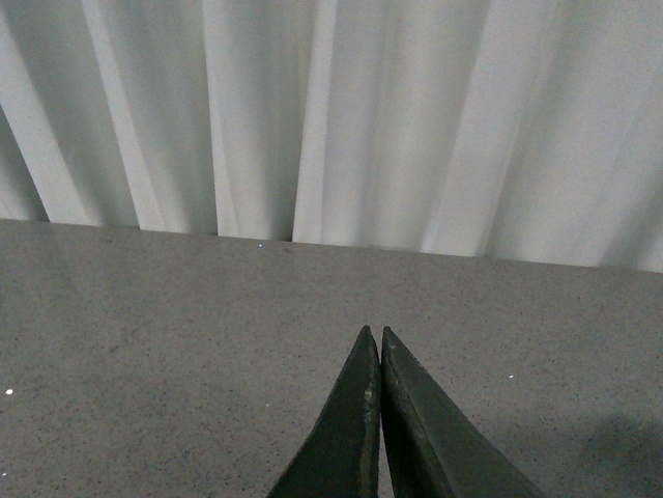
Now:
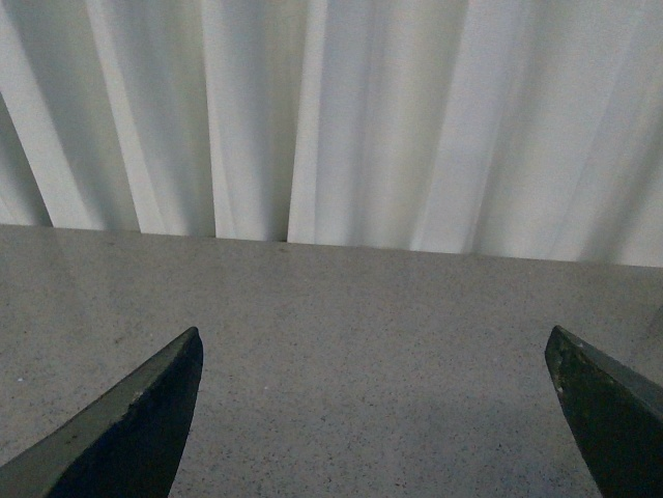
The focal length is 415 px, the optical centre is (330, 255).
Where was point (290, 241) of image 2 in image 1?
[295, 240]
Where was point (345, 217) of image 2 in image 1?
[353, 217]
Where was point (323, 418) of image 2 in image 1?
hidden
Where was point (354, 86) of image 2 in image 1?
[366, 80]
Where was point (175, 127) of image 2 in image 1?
[175, 120]
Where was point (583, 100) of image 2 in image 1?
[614, 97]
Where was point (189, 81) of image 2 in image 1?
[189, 72]
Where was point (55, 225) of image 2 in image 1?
[51, 220]
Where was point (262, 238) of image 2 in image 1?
[266, 236]
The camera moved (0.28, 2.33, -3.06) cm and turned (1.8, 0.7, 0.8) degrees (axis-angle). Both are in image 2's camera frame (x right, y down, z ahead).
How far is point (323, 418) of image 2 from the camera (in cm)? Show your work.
In image 1: hidden, so can't triangulate
Estimated depth ≈ 40.5 cm
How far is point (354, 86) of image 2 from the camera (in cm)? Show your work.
In image 1: (366, 80)
Lens distortion: small
Corrected for the turn = (366, 80) rotated by (-1.8, -0.7, -0.8) degrees = (358, 95)
Parallax in y = 95 − 86 = 9 px, too small to triangulate
Estimated depth ≈ 54.8 cm
